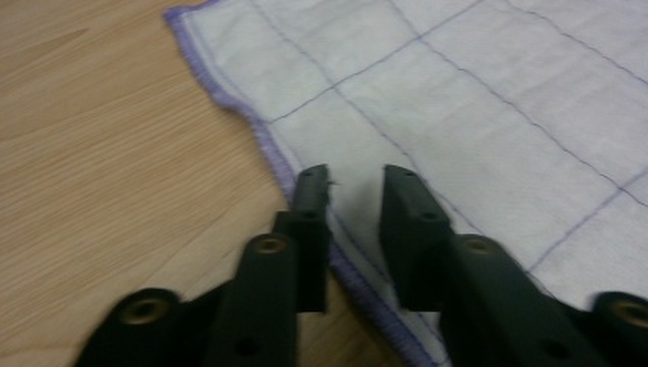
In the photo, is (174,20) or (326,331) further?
(174,20)

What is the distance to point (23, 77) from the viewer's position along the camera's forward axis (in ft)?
0.552

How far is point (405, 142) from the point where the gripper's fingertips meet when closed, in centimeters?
3.4

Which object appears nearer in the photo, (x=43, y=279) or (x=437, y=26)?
(x=43, y=279)

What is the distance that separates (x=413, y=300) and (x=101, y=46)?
19.6 centimetres

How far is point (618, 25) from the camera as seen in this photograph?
0.459 ft

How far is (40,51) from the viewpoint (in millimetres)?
177

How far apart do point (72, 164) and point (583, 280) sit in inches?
7.53

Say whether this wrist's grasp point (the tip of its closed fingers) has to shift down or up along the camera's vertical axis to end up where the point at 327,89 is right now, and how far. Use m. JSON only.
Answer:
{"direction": "up", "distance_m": 0.048}

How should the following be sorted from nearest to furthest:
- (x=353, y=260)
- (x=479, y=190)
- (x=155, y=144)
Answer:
(x=353, y=260), (x=479, y=190), (x=155, y=144)

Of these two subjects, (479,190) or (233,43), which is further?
(233,43)

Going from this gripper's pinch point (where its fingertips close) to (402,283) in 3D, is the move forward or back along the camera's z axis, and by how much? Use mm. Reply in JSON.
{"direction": "back", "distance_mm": 35}

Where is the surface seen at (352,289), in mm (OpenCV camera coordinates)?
(9, 32, 101)

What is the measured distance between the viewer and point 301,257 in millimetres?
76

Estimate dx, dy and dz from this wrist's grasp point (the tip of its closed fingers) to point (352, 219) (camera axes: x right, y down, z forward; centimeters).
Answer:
(-0.1, 0.3, -1.4)

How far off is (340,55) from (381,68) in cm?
2.0

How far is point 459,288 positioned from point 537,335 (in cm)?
1.5

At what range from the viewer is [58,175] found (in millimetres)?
137

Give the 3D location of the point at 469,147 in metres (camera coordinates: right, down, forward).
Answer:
(0.054, -0.013, 0.123)

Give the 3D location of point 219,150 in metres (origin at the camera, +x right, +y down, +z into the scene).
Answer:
(-0.042, -0.013, 0.134)

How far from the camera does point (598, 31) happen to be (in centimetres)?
14.0

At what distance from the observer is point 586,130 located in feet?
0.397

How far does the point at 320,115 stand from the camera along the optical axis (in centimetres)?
13.7

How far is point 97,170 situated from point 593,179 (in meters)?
0.187

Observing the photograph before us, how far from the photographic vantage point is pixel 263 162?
12.9 centimetres

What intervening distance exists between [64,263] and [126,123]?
2.47 inches

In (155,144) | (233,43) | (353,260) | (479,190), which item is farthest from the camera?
(233,43)
